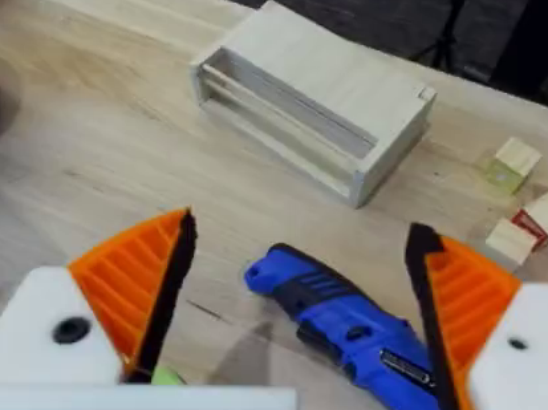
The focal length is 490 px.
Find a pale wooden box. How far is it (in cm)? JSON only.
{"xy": [316, 97], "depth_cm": 40.0}
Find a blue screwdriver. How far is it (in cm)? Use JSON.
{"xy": [350, 329], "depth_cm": 31.9}
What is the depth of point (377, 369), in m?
0.31
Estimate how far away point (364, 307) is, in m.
0.33
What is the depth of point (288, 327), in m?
0.36
